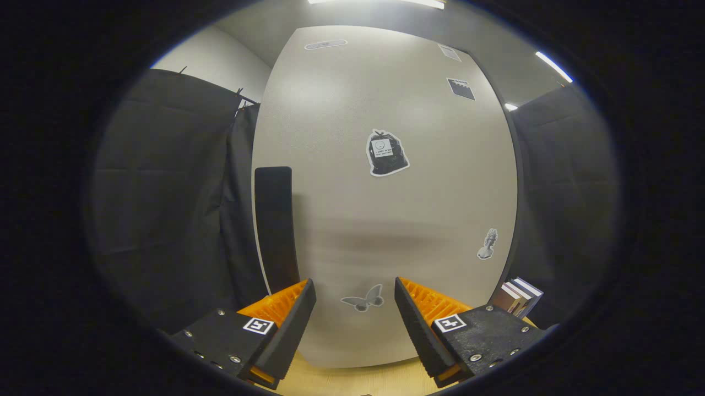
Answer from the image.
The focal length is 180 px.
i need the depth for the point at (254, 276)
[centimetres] 73.0 cm.
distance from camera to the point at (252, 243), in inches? 29.8 in.
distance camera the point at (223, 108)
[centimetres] 73.3 cm.
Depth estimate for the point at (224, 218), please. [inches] 28.6 in.
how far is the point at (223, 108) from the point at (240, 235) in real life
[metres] 0.918 m.
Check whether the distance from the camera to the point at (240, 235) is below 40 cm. No.
